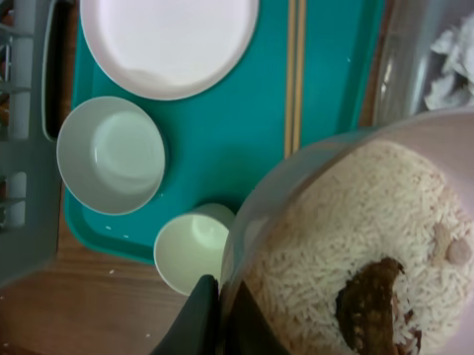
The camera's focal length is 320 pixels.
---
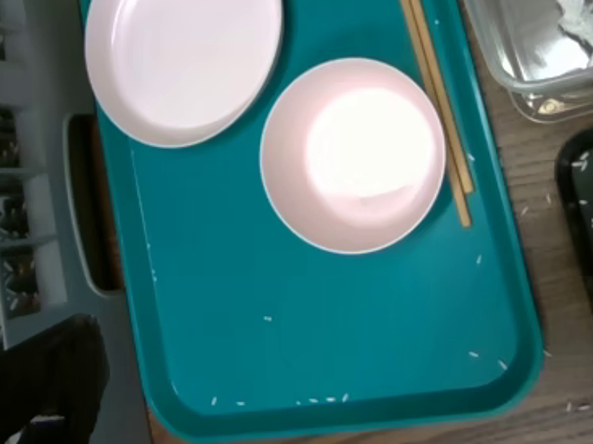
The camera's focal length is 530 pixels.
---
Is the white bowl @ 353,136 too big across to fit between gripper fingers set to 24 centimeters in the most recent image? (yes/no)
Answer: no
